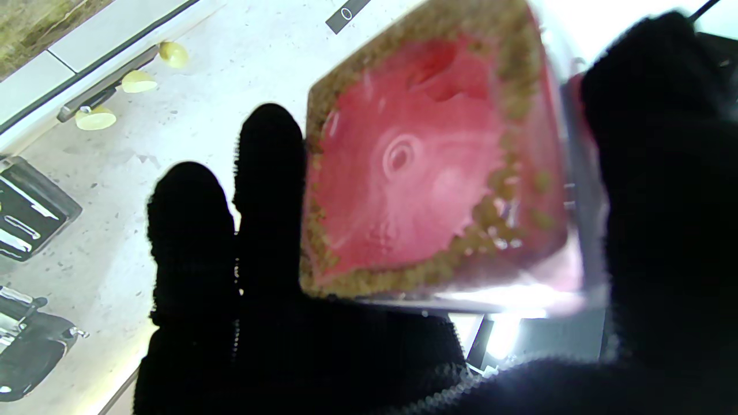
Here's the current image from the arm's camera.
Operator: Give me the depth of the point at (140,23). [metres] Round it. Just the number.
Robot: 0.49
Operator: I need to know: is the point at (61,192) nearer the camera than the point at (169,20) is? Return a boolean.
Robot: True
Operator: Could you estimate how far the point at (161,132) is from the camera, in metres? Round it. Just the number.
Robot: 0.49
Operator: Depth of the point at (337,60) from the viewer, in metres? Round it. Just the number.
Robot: 0.70
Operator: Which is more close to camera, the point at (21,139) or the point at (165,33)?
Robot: point at (21,139)
